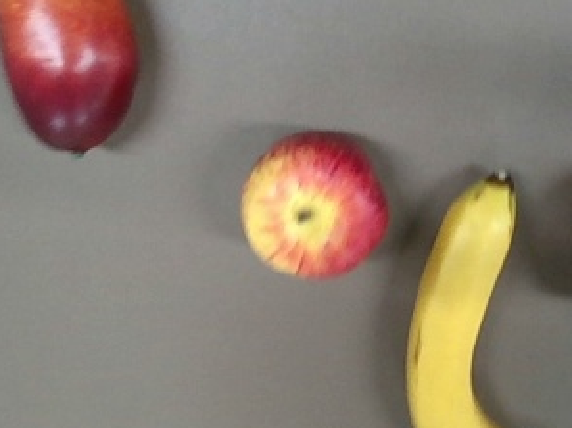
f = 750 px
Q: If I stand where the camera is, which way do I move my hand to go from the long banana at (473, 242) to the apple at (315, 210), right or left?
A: Left
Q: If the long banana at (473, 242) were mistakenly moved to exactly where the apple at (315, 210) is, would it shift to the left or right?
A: Left
